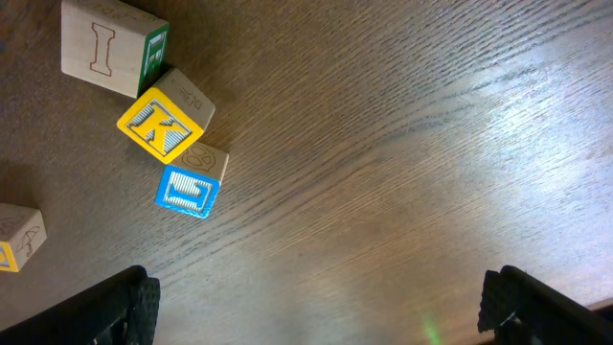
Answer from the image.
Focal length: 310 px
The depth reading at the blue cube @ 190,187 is 0.17 m.
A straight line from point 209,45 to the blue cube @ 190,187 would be 0.07 m long.
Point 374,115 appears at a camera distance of 0.18 m.
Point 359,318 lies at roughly 0.31 m from the camera.
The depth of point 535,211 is 0.24 m.
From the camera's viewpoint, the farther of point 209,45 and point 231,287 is point 231,287.
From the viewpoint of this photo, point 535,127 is 0.19 m away.
